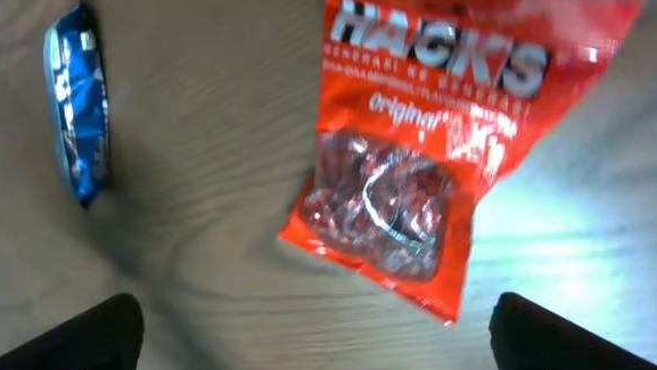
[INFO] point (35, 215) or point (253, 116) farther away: Point (35, 215).
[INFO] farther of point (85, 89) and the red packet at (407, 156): Point (85, 89).
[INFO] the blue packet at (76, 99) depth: 9.8 inches.
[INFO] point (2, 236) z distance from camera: 15.8 inches.
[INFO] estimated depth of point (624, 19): 5.7 inches.
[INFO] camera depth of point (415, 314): 9.3 inches.
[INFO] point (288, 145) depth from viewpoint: 8.9 inches.
